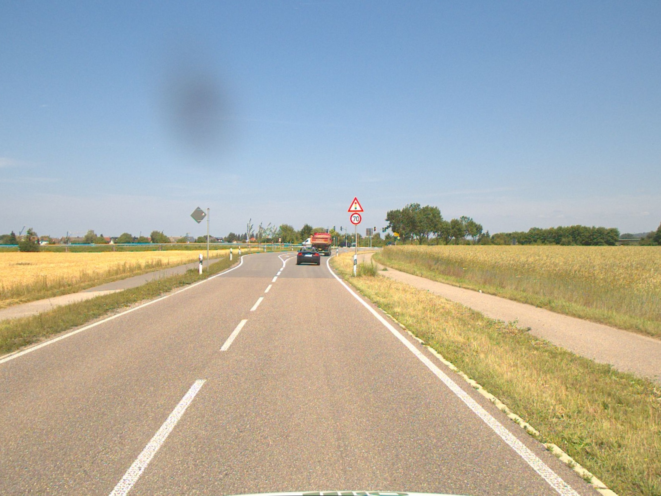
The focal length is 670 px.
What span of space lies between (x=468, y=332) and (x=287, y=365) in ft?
16.0

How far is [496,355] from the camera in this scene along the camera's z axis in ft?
31.6

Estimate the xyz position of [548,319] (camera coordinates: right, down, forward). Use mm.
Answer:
(5560, 1732, 17128)

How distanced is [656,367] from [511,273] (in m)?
19.4

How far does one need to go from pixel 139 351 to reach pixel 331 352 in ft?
9.02

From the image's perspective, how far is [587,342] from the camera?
12896 mm

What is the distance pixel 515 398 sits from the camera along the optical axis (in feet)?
22.1

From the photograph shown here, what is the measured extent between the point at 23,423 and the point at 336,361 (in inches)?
158

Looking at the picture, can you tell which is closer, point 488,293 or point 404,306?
point 404,306

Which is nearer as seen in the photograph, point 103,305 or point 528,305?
point 103,305

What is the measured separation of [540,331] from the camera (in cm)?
1476

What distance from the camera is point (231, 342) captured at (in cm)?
1033

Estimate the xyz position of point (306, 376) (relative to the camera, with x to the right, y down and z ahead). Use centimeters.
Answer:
(-28, 141, 768)

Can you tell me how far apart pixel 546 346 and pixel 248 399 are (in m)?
7.29

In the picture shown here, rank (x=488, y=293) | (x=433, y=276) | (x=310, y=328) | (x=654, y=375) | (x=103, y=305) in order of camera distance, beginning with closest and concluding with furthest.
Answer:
(x=654, y=375)
(x=310, y=328)
(x=103, y=305)
(x=488, y=293)
(x=433, y=276)

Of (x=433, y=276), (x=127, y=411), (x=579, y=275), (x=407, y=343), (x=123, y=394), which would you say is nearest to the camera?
(x=127, y=411)

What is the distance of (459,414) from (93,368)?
458 centimetres

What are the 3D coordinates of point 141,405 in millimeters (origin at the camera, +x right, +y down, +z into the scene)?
(-1784, 1420, 6280)

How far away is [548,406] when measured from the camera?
6.37 metres

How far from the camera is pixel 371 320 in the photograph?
44.4ft

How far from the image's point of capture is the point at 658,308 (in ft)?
58.1

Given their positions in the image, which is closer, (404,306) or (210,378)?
(210,378)

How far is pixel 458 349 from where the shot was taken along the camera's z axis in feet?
33.3
